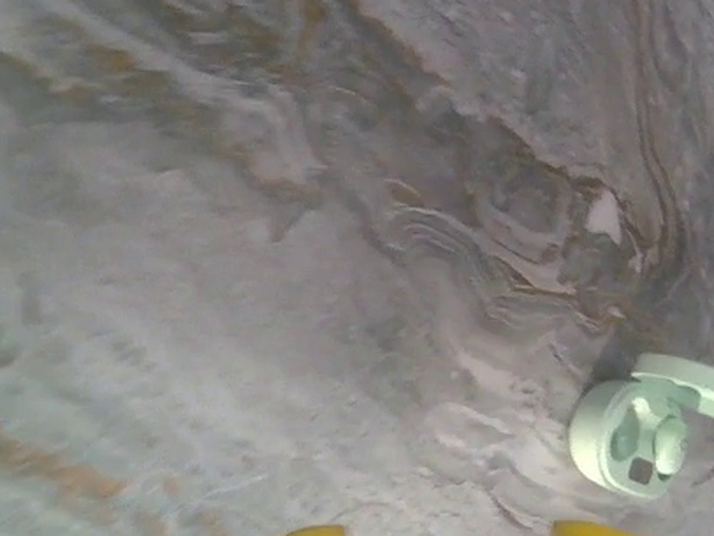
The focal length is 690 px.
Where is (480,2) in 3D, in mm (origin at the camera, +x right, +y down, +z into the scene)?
(38, -80, 208)

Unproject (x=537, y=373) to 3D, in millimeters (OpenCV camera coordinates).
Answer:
(62, 36, 232)

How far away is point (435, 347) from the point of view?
0.205m

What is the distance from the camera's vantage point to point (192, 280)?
6.41 inches

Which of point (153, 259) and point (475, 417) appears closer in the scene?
point (153, 259)

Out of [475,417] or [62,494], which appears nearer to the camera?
[62,494]

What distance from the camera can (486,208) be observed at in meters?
0.214

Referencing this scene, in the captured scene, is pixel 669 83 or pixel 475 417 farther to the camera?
pixel 669 83

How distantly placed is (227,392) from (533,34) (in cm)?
14.8

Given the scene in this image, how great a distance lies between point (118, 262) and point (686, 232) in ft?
0.755

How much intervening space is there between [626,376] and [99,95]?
21.1cm

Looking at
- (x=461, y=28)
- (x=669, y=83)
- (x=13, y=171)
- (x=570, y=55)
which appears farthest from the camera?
(x=669, y=83)

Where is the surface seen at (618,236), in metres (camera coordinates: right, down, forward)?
(0.099, -0.012, 0.254)

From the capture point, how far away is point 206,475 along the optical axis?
16.7 cm

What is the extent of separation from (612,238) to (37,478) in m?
0.200

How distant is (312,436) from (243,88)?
0.292ft

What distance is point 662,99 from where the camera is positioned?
0.266 meters

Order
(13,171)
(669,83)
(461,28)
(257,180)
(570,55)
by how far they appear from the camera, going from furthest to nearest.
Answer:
1. (669,83)
2. (570,55)
3. (461,28)
4. (257,180)
5. (13,171)

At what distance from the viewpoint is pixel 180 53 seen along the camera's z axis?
159mm

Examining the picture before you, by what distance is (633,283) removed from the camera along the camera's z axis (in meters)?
0.261

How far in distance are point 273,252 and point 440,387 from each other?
0.227 feet

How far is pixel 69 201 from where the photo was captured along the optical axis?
14.8 cm

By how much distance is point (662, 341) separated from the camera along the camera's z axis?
0.276 meters
